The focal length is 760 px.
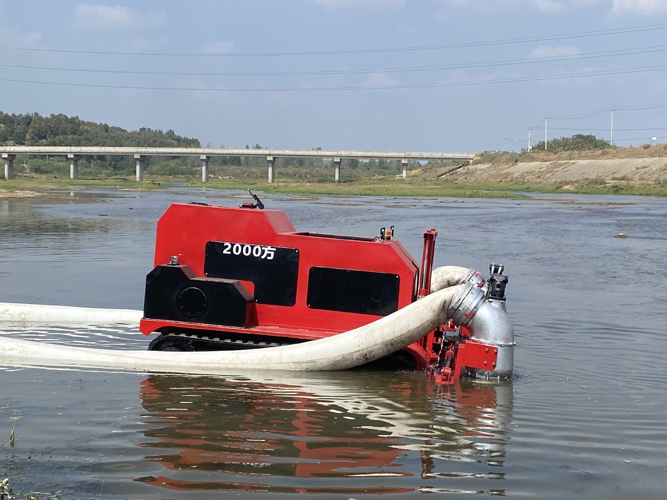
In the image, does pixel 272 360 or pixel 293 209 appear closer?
pixel 272 360

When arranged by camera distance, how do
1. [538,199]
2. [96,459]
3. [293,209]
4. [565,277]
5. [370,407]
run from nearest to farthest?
[96,459] → [370,407] → [565,277] → [293,209] → [538,199]

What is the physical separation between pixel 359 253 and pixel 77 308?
4792mm

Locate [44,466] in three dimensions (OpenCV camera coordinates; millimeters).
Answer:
(-2032, 1523, 5336)

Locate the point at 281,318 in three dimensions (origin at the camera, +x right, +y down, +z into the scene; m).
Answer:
(-0.59, 0.79, 8.62)

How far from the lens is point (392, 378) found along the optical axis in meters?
8.32

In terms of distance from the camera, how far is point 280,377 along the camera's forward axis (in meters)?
8.05

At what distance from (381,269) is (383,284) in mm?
162

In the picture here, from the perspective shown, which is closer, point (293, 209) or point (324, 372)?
point (324, 372)

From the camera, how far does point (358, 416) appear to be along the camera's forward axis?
6.86 meters

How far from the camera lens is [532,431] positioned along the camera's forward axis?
21.4ft

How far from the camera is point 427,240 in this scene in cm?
838

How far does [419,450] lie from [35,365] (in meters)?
4.65

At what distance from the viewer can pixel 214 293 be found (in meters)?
8.40

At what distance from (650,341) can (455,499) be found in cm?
641

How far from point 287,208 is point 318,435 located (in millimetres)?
35004

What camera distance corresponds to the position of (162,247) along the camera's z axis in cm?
882

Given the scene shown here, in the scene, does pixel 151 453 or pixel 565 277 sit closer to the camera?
pixel 151 453

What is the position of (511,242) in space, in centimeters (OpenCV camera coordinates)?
(567, -25, 2406)

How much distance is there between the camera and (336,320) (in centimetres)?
854

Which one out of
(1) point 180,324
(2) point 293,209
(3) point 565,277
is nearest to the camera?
(1) point 180,324

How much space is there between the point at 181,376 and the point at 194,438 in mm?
2038

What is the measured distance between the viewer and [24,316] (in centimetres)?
1078
